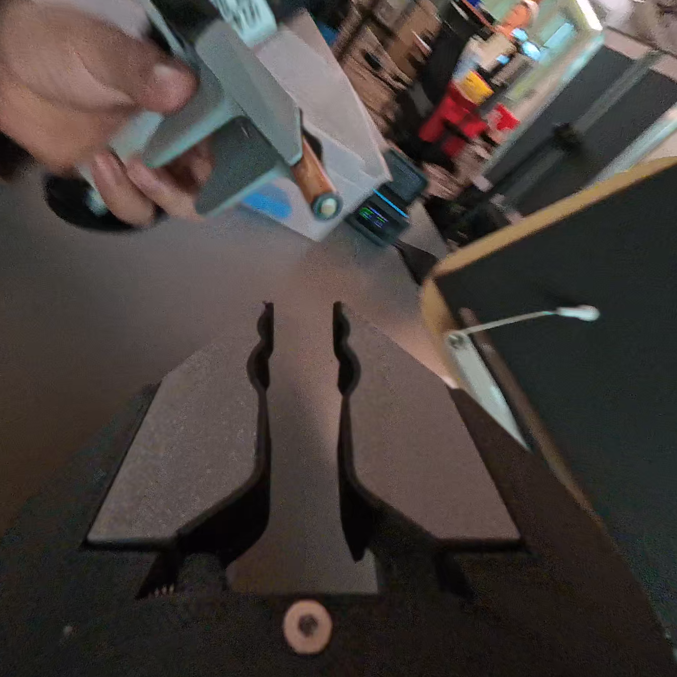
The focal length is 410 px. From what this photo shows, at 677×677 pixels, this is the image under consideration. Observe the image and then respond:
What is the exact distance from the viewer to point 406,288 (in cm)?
53.0

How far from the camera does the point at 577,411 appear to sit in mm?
285

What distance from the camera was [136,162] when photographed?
0.19m

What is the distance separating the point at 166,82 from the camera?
15.7cm

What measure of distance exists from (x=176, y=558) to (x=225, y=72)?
15.1 cm

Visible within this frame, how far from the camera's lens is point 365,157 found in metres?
0.43

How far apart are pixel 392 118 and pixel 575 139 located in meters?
2.28

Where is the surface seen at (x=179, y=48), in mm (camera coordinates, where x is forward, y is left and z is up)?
(181, 72, 130)

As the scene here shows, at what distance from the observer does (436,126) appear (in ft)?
8.01

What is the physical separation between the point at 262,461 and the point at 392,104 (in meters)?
3.15

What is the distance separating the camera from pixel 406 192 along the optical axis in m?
0.55

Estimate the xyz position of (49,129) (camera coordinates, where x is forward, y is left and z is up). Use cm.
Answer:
(19.7, 14.7, 10.5)

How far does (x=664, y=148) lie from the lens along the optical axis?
477.9 cm

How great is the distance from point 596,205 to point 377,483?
1.124 ft

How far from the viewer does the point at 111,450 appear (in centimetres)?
7.4

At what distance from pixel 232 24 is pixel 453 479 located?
266 millimetres

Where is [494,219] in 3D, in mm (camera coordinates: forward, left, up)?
(2144, -766, 590)
